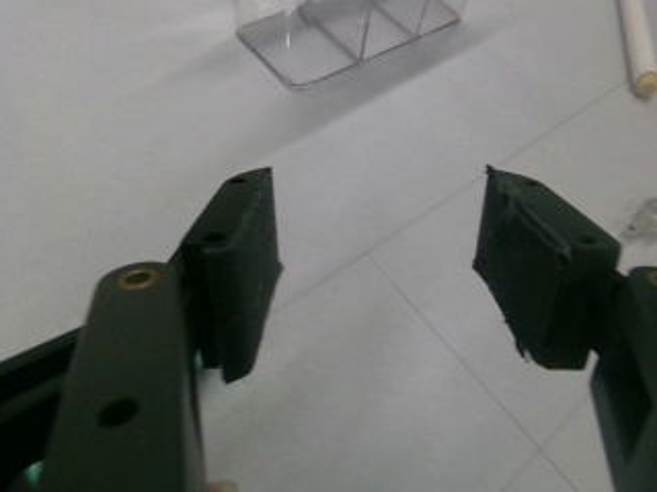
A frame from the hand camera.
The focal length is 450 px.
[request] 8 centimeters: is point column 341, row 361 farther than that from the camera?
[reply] Yes
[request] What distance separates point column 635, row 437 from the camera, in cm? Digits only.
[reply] 6.4
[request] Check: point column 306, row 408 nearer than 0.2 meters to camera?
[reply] Yes
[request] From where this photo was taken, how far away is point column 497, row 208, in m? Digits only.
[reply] 0.100
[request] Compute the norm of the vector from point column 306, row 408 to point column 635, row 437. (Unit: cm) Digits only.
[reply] 10.1
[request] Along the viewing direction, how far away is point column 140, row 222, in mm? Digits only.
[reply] 177
